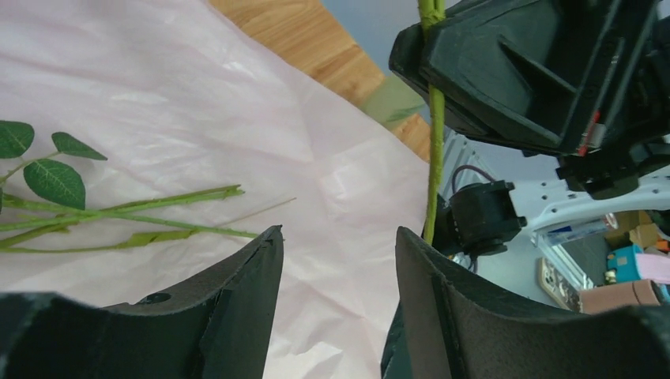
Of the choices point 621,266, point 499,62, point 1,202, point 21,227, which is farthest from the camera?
point 621,266

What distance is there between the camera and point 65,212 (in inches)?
10.66

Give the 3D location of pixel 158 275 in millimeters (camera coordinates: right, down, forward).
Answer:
(-163, 74, 301)

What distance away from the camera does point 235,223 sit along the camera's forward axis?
1.196ft

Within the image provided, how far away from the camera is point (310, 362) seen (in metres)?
0.331

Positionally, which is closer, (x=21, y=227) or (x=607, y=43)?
(x=607, y=43)

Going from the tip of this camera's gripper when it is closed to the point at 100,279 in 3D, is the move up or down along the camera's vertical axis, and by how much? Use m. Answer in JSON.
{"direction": "down", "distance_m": 0.054}

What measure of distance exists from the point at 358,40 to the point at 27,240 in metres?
0.587

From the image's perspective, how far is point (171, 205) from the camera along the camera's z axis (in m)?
0.332

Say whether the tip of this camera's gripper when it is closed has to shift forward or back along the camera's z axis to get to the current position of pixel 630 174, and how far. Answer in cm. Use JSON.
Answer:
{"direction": "forward", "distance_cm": 9.2}

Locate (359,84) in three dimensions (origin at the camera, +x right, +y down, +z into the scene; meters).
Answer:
(0.031, -0.189, 0.598)

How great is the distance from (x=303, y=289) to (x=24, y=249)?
240 mm

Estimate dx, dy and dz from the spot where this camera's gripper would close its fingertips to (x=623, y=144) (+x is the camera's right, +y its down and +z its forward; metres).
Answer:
(0.199, -0.051, 0.087)

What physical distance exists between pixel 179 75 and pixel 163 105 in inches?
1.91

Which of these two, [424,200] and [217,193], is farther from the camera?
[424,200]

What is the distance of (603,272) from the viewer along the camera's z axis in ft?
10.829

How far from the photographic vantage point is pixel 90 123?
1.043ft

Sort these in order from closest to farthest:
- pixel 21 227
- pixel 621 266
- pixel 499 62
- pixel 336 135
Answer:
pixel 499 62, pixel 21 227, pixel 336 135, pixel 621 266

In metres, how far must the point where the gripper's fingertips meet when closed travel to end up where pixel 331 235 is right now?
0.283

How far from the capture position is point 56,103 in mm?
308

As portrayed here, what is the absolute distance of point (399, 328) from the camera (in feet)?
1.353

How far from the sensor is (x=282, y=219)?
40.0 cm

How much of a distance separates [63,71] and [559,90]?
0.406 m

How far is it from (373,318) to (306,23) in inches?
18.96

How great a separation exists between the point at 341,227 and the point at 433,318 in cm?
35.6

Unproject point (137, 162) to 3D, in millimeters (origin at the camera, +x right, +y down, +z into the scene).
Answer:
(-198, -30, 330)
